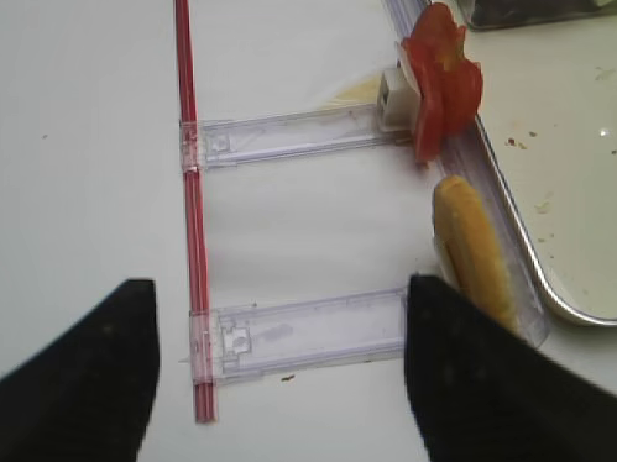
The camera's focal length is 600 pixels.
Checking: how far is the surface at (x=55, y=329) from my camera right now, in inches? It's roughly 13.5 in from the lens.
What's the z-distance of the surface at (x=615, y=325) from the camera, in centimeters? Approximately 31.7 cm.
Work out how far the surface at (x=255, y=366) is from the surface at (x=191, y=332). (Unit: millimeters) That's roughly 41 mm.
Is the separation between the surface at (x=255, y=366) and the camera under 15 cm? No
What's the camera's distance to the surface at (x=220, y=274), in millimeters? 357 mm, roughly.
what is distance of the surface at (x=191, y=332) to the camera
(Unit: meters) The surface at (x=191, y=332) sits about 0.340 m away.
